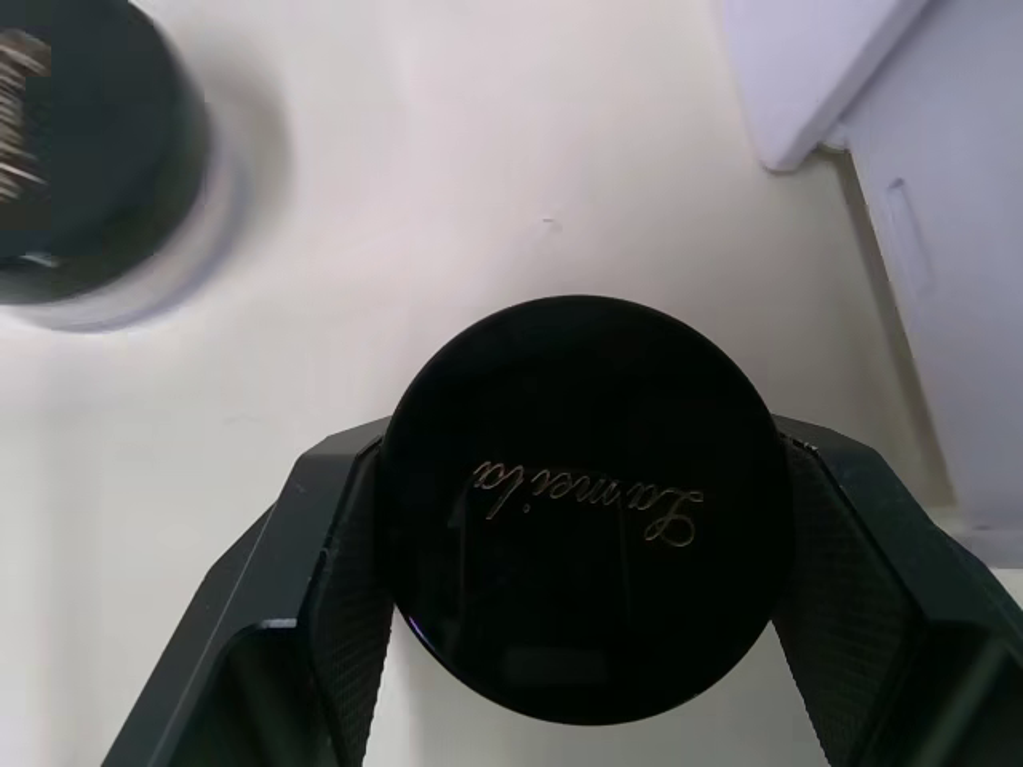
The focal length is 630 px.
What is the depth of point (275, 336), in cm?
11.7
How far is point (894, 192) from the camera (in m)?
0.106
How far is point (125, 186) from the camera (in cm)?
9.6
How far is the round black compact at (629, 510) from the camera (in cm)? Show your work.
True size ≈ 4.7 cm
Edges: (379, 510), (790, 510)
Size in pixels = 790 - 379 = 411 px
Distance from the camera = focal length × true size / size in pixels = 630 × 4.7 / 411 = 7.2 cm
